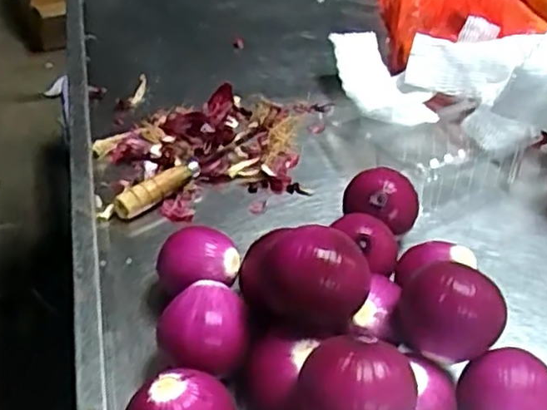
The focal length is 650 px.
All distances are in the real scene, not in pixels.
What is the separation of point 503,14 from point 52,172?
1348 mm

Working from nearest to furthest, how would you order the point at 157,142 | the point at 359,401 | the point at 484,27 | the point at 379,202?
1. the point at 359,401
2. the point at 379,202
3. the point at 157,142
4. the point at 484,27

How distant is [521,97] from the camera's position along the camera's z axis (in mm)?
688

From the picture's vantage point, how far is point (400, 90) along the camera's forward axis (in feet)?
2.625

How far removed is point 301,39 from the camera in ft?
3.249

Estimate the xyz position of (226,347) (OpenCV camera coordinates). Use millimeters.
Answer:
(-36, 109, 515)

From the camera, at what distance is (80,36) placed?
85.9 centimetres

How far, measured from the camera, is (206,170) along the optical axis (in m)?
0.718

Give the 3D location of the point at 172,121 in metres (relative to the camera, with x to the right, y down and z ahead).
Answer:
(-0.115, -0.096, 0.761)

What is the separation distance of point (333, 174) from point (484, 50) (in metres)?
0.280

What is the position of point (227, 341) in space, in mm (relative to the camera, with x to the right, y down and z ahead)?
(-35, 105, 515)

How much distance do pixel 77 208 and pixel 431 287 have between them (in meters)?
0.344

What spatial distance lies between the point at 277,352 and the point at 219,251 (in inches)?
4.29

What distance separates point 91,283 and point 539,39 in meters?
0.601

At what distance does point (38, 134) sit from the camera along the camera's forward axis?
6.228 feet

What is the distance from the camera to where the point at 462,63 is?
798 millimetres

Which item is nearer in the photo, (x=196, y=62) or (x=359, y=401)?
(x=359, y=401)

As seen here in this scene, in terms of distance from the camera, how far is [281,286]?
1.639 feet

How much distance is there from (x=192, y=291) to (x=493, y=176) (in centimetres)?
40.6

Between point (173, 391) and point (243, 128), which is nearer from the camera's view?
point (173, 391)

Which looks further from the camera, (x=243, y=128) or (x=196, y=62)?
(x=196, y=62)

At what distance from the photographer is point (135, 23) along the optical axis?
103.3 centimetres

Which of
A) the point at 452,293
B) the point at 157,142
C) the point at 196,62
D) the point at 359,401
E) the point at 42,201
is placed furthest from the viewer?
the point at 42,201
